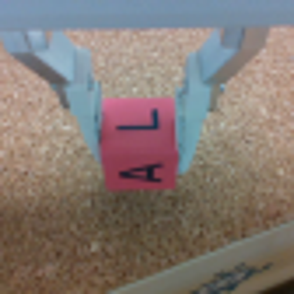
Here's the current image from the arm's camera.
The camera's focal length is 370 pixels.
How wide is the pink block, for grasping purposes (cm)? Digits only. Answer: 3.4
